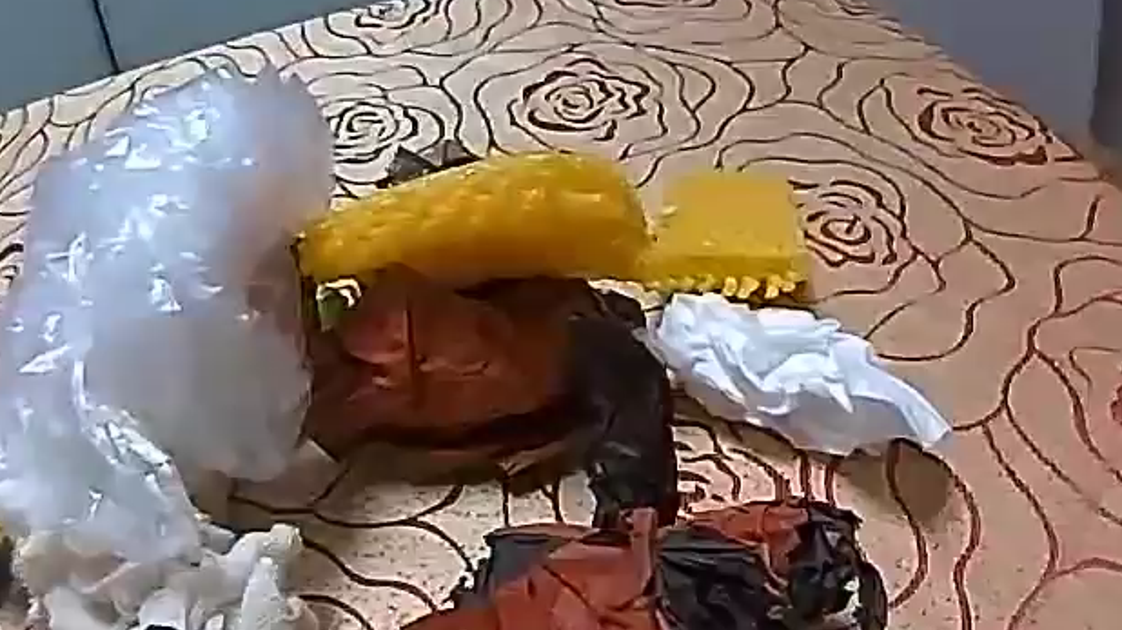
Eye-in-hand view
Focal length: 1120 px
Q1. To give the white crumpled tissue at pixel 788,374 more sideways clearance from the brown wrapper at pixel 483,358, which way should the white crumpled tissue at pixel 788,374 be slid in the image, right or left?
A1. right

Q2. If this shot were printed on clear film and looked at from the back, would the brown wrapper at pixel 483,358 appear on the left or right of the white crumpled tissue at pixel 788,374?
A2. right

